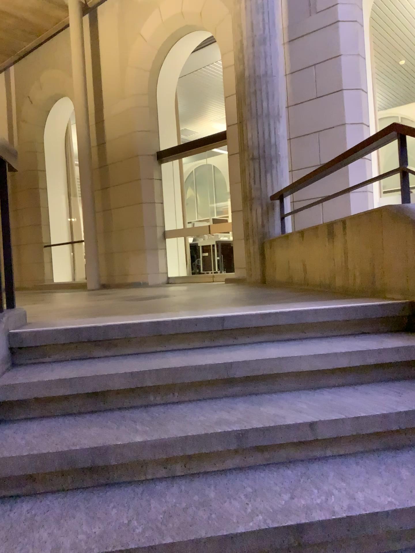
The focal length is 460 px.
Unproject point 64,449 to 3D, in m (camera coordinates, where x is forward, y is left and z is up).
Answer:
(1.47, 0.45, -0.57)

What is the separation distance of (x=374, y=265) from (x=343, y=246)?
1.41ft

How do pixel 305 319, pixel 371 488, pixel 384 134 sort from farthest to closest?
pixel 384 134, pixel 305 319, pixel 371 488

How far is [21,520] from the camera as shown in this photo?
131 cm

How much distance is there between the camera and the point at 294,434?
1587 mm

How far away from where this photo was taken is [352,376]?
6.51ft

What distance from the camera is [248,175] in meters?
4.95

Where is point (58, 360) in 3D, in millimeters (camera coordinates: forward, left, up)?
(1998, 643, -392)

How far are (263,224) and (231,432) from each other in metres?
3.56

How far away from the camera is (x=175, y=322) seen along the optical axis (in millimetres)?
2182

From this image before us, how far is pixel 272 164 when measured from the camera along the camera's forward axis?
195 inches

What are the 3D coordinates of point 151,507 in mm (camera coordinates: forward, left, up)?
(1340, 161, -690)

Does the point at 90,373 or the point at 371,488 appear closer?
the point at 371,488

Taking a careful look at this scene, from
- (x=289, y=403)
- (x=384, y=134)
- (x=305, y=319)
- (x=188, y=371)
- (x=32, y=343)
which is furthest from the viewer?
(x=384, y=134)

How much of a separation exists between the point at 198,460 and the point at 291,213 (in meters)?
3.23

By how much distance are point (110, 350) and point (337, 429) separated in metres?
1.03

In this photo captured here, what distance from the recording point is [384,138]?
2.80 m

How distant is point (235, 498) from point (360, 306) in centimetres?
127

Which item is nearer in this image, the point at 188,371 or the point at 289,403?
the point at 289,403

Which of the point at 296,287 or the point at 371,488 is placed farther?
the point at 296,287

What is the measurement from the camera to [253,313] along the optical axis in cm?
225

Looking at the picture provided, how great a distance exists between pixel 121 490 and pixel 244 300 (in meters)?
1.46

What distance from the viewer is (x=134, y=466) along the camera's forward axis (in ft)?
5.07
